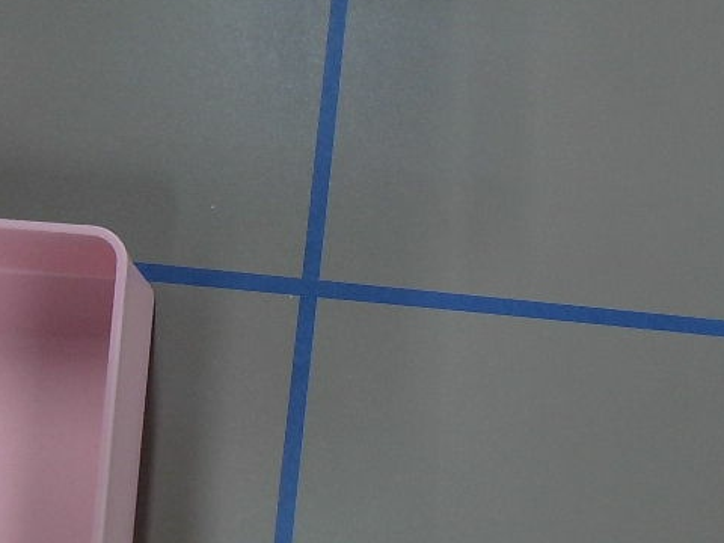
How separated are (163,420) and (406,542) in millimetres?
153

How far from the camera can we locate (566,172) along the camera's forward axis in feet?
1.394

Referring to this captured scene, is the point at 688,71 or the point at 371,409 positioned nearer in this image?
the point at 371,409

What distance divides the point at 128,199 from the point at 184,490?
16.7 centimetres

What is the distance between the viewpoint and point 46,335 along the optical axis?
388 mm

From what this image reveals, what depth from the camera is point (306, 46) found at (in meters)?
0.423

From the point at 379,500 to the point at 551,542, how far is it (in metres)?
0.104

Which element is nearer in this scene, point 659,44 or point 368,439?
point 368,439

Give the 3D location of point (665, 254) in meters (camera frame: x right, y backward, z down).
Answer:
(0.186, -0.423, -0.011)

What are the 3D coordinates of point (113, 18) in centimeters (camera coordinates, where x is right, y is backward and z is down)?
(-14.4, -41.6, -14.7)

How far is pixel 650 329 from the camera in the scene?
0.417 meters

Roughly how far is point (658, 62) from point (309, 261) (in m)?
0.252

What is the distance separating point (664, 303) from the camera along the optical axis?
16.50 inches

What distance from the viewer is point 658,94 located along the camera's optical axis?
43.6 cm

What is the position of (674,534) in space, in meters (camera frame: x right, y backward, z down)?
(0.185, -0.401, 0.156)

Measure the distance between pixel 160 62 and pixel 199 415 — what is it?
0.205 metres

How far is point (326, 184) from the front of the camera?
413mm

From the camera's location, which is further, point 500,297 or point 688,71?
point 688,71

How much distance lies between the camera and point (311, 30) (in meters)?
0.424

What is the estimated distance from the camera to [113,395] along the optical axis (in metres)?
0.290

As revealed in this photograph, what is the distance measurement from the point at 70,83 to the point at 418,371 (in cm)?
26.0
